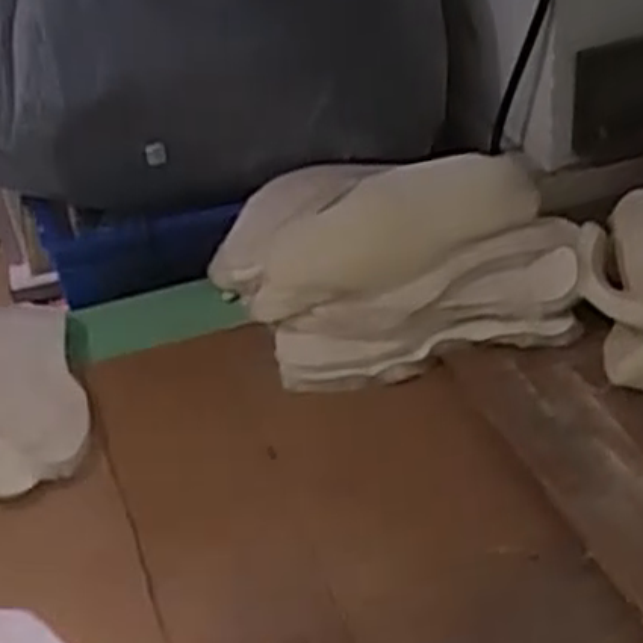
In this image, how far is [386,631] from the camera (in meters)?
0.731

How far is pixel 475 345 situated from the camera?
0.952 m

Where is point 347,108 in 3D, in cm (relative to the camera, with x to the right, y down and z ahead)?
(2.6, -20.9, 103.6)

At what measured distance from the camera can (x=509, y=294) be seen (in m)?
0.955

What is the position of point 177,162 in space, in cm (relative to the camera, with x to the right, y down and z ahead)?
(-14.9, -16.4, 110.4)

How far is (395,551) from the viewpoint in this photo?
78.7cm

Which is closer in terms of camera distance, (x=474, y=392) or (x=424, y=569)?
(x=424, y=569)

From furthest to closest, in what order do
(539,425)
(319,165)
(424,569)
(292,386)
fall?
(319,165) → (292,386) → (539,425) → (424,569)

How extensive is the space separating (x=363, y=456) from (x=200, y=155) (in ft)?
1.275

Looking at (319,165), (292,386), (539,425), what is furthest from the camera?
(319,165)

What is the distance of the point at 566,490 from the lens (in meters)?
0.796

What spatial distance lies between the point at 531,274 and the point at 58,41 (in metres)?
0.513

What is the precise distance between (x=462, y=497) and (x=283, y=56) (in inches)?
17.27

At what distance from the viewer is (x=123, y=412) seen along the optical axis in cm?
96.7

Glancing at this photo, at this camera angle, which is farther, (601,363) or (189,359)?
(189,359)

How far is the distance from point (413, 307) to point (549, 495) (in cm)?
24.2

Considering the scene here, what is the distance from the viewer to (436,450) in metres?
0.859

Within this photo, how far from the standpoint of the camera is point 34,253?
94.02 inches

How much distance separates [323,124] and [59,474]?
1.428ft

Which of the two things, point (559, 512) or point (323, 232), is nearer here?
point (559, 512)

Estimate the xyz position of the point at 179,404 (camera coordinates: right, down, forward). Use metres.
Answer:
(-0.133, 0.078, 0.971)

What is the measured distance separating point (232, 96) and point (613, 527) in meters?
0.534

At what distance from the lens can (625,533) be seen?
0.751 meters
